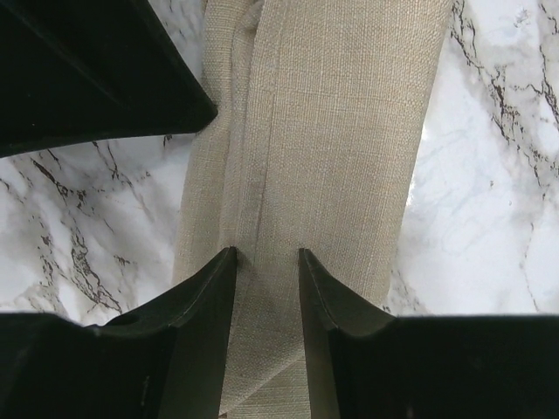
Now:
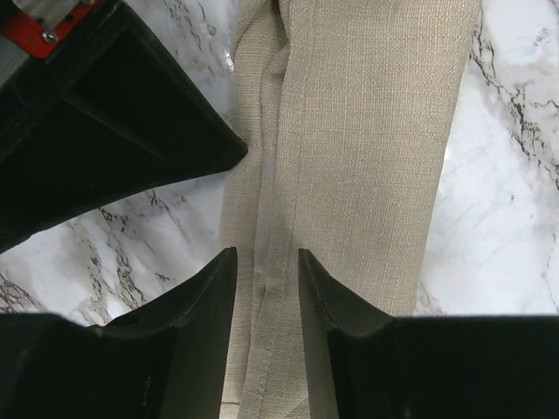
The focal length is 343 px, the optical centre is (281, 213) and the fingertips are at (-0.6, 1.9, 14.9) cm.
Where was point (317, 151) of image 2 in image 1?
[290, 113]
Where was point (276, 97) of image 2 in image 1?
[248, 54]
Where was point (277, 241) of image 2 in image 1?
[246, 212]
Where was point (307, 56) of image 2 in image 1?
[282, 8]
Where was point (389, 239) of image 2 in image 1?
[362, 214]
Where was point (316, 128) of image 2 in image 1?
[289, 88]
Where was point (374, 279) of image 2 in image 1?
[346, 257]
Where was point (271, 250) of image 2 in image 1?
[239, 222]
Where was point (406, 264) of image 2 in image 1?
[380, 242]
